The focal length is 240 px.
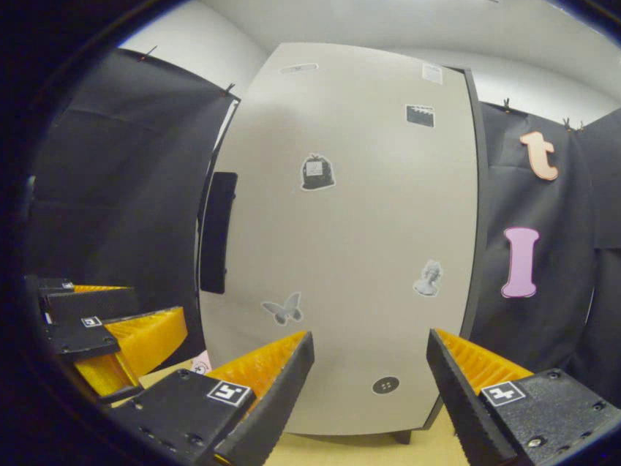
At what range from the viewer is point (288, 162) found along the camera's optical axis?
0.773 feet

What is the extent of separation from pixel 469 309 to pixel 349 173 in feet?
0.722

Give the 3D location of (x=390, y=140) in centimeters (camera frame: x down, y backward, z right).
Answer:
(-11.9, -23.6, 8.4)

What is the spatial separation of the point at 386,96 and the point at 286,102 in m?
0.124

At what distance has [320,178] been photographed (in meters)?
0.235

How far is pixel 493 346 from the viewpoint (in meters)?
0.482

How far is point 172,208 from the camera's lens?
2.943 ft

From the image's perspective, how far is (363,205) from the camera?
232 mm

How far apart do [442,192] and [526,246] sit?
0.585 meters

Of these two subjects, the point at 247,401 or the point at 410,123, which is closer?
the point at 247,401

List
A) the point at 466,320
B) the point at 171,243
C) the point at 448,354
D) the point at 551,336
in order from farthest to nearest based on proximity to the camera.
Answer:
the point at 171,243, the point at 551,336, the point at 466,320, the point at 448,354

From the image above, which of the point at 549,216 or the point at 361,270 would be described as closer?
the point at 361,270

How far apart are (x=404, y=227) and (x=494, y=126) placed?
2.855ft

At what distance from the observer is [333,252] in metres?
0.230

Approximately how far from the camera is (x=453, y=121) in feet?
0.764

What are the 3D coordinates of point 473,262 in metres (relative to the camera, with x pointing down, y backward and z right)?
(0.037, -0.216, 0.180)

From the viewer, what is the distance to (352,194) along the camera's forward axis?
23.3 centimetres

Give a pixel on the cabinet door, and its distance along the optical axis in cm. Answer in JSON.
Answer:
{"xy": [351, 238], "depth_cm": 23.0}
